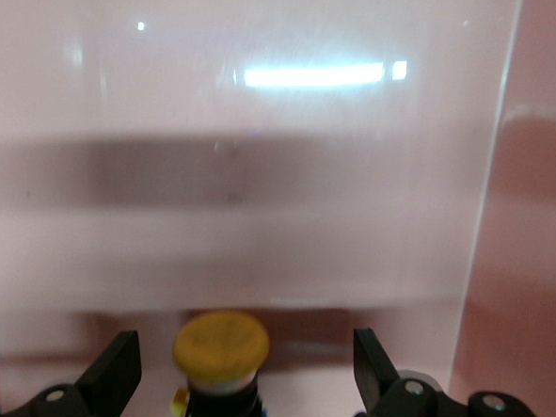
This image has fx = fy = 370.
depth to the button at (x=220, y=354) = 0.148 meters
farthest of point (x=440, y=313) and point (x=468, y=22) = point (x=440, y=313)
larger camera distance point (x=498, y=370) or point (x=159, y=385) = point (x=159, y=385)
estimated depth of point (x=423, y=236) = 0.160 meters
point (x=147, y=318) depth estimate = 0.171 meters
